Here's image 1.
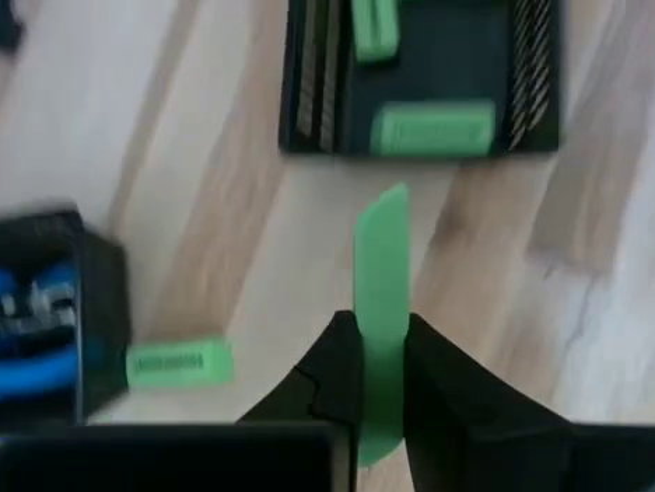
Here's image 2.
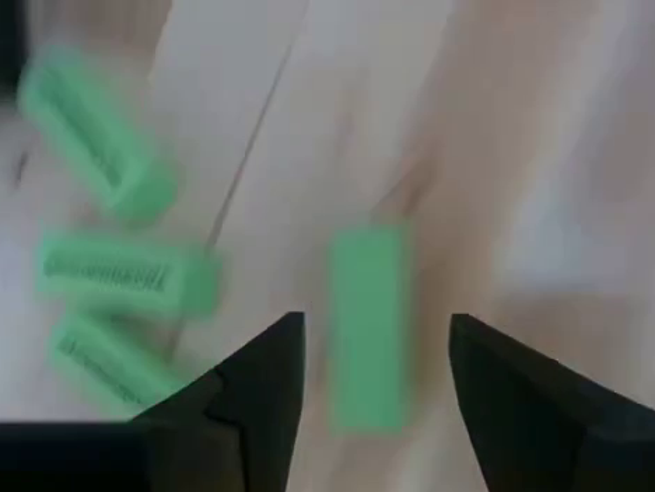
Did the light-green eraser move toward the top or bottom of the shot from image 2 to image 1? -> bottom
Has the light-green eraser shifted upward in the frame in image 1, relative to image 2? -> no
